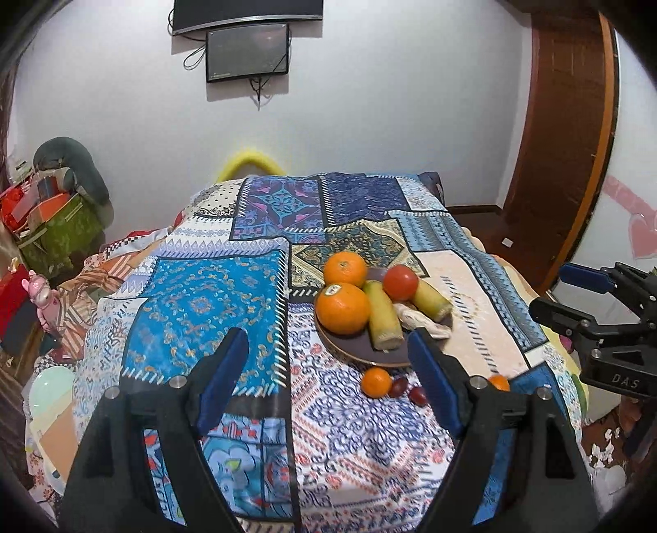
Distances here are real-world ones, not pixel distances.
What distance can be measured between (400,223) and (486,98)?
165.8 centimetres

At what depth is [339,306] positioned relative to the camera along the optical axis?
0.946 feet

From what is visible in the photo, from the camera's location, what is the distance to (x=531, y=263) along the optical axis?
1430 mm

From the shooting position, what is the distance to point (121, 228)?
115.8 centimetres

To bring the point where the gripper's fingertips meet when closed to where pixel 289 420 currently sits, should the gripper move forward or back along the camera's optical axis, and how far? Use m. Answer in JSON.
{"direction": "forward", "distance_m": 0.097}

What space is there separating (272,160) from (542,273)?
76.60 inches

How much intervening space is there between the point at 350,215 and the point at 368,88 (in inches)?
40.57

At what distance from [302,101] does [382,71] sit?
48.6 centimetres

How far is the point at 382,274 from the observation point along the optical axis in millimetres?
401

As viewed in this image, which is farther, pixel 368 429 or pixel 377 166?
pixel 377 166

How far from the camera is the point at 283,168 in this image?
1303 millimetres

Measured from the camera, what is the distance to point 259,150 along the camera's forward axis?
3.944 feet

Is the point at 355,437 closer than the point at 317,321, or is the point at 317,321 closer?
the point at 355,437

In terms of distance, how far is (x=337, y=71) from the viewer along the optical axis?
3.362 ft

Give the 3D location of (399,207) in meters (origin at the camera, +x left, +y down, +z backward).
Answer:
(-0.168, -0.137, -0.584)

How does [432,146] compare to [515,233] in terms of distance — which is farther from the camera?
[515,233]

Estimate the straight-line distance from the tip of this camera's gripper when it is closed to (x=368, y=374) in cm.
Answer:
15.6

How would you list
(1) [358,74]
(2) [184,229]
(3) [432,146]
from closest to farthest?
1. (2) [184,229]
2. (1) [358,74]
3. (3) [432,146]

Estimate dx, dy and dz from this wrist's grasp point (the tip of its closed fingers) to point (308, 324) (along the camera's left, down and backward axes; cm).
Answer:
(2.8, 4.5, -19.9)

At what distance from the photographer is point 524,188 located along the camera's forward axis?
1.58 m

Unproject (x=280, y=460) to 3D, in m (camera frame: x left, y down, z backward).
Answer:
(0.049, 0.193, -0.190)

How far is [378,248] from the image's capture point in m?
0.48

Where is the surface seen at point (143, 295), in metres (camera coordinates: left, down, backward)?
(0.300, 0.051, -0.324)

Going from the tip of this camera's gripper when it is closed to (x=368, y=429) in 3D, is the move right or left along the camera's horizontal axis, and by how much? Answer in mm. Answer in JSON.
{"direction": "right", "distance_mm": 41}

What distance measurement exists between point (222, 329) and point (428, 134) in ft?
5.31

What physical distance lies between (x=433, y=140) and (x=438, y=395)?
1723mm

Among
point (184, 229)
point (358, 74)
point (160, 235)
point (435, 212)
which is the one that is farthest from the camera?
point (358, 74)
